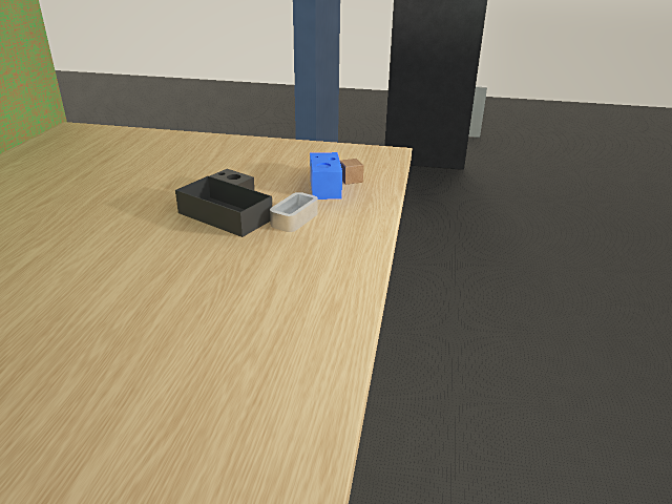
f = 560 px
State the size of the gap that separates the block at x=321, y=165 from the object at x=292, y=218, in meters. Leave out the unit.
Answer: 0.04
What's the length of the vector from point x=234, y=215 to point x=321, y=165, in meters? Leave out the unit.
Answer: 0.23
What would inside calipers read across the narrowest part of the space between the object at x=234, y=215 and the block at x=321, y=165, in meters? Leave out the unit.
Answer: 0.11
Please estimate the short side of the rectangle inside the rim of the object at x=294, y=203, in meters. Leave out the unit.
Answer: 0.03
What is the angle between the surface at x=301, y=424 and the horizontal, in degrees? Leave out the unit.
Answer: 0
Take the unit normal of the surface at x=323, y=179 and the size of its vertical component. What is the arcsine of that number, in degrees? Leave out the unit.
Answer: 0
